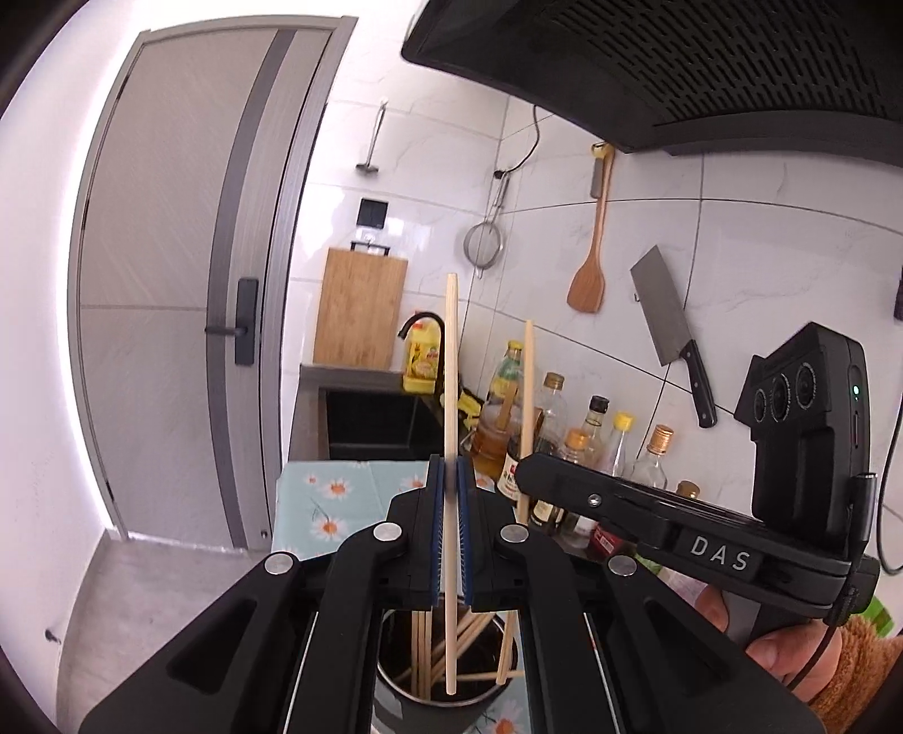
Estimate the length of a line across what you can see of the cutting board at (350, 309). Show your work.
Real span ≈ 25.1 cm
Edge pixels: (319, 305), (398, 316)
Span in pixels = sqrt((398 - 319)^2 + (316 - 305)^2) = 80 px
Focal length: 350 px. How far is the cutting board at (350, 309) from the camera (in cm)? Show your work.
Distance = focal length * real span / span in pixels = 350 * 25.1 / 80 = 109.8 cm
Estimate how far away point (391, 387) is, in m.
1.123
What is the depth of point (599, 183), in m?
0.571
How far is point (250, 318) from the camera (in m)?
0.949
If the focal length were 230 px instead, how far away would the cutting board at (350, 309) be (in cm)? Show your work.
Distance = focal length * real span / span in pixels = 230 * 25.1 / 80 = 72.2 cm
